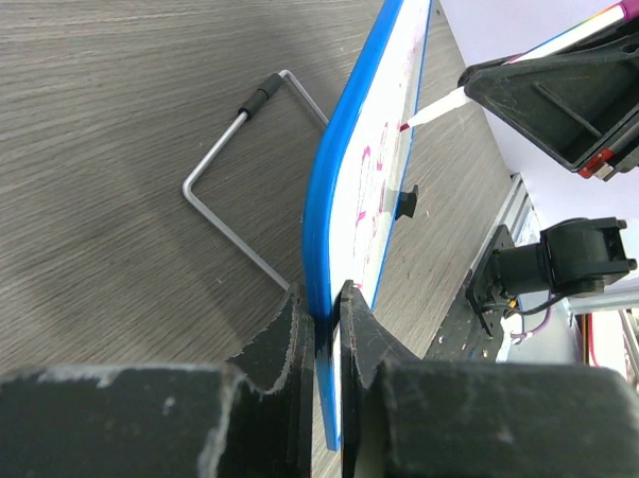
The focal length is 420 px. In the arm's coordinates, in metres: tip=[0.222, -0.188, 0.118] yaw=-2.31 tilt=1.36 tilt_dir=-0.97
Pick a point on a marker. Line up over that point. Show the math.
Marker: at (636, 9)
Where the gripper would land: (180, 332)
Error right in the picture ≈ 0.117 m
Error up in the picture ≈ 0.152 m
Picture right, in the arm's axes = (cos(yaw), sin(yaw)) = (cos(-2.31), sin(-2.31)) = (-0.674, -0.739)
Picture up, in the arm's axes = (-sin(yaw), cos(yaw)) = (0.739, -0.674)
Move = error right * picture right + error up * picture up = 0.117 * (-0.674, -0.739) + 0.152 * (0.739, -0.674) = (0.033, -0.189) m
Target = tip + move = (0.222, -0.188) + (0.033, -0.189) = (0.255, -0.377) m
Length of the move = sqrt(0.033^2 + (-0.189)^2) = 0.192 m
Lined up before moving (within 0.02 m)? 0.192 >= 0.02, so no
